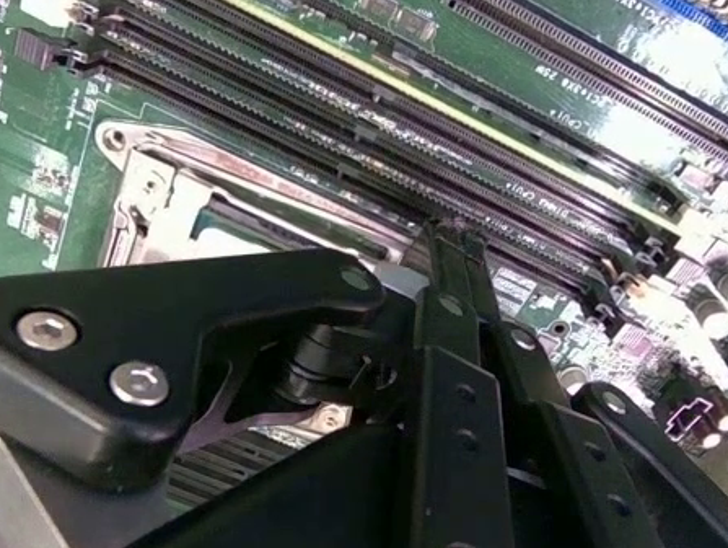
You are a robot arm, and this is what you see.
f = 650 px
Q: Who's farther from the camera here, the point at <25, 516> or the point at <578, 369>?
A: the point at <578, 369>
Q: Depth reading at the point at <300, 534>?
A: 2.6 inches
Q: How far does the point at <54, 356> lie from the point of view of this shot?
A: 2.8 inches
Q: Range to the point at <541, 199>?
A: 6.2 inches
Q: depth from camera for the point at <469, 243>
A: 5.9 inches
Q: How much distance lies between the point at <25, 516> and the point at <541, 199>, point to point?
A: 4.9 inches
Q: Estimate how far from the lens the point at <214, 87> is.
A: 6.1 inches
